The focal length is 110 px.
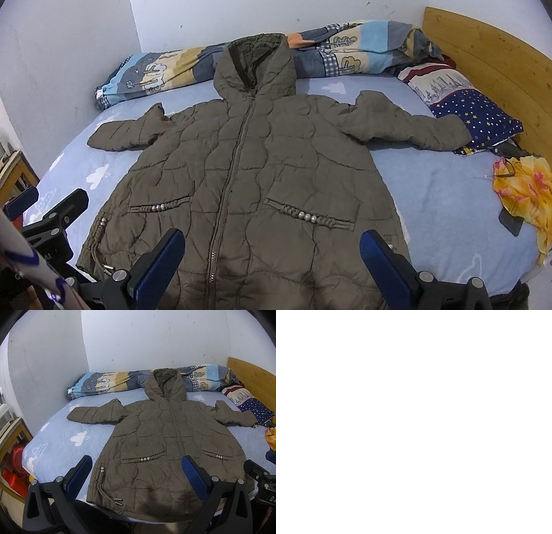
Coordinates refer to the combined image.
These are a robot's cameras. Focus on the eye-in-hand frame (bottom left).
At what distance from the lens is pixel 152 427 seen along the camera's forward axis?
1.341 feet

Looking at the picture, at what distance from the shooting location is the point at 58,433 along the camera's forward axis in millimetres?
489

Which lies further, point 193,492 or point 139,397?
point 139,397

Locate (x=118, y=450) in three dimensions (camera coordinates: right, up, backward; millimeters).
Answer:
(-61, -80, -334)

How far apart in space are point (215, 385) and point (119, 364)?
1.098 metres

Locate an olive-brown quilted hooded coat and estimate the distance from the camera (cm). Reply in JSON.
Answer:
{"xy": [160, 441], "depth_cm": 35.6}

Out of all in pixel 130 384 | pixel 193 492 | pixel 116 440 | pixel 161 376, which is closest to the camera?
pixel 193 492

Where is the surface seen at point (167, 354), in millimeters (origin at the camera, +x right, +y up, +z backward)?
(344, 841, -1012)

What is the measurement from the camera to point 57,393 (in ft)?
2.416

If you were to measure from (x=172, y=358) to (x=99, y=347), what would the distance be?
91.5cm

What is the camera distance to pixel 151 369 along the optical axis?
45.54 inches

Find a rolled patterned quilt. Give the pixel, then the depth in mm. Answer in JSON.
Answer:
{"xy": [110, 382], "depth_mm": 856}

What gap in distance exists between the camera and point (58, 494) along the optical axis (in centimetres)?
4.5

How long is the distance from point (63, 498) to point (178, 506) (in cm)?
24.9

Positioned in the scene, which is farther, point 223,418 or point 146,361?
point 146,361

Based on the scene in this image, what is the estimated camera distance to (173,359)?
1.040m

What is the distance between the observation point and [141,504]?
20.6 cm

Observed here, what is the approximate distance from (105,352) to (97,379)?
1.689ft

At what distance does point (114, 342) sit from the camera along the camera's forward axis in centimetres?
97.9
